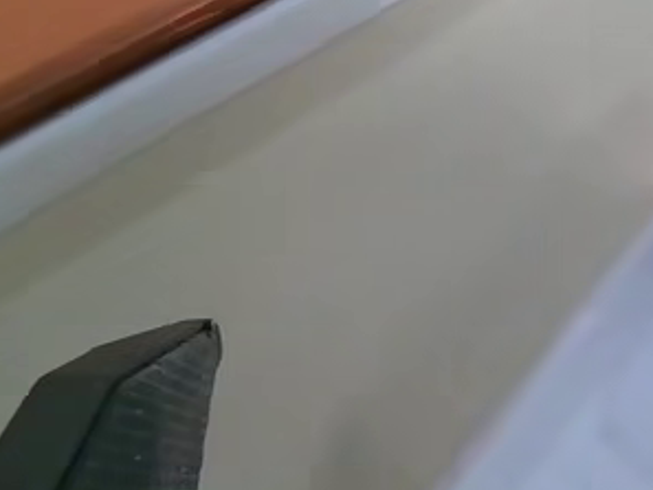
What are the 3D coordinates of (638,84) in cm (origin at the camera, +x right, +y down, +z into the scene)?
(6.8, -3.5, 18.3)

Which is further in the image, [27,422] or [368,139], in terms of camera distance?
[368,139]

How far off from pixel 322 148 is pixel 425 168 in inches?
0.79

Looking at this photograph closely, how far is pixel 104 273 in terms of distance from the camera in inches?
5.80

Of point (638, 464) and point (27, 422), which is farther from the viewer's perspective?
point (638, 464)

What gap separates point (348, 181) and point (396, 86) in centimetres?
2.4

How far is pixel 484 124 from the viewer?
0.17 meters

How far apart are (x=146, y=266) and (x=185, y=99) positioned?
0.03m

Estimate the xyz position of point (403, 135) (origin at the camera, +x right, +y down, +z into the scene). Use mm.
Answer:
(15, -21, 169)

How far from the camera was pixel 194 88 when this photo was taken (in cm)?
15.8

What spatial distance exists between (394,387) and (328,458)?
1.7 centimetres

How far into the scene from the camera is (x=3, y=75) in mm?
136

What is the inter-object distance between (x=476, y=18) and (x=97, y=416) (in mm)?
136

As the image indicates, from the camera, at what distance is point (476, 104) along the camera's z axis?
17.5cm

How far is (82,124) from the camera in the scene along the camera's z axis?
0.14m

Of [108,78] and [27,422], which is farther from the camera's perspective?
[108,78]

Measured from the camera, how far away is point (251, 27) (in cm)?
15.7

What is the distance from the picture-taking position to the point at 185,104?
0.523 feet

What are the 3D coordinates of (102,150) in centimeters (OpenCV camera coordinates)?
(-3.7, -1.6, 15.1)

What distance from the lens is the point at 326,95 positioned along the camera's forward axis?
0.17 meters
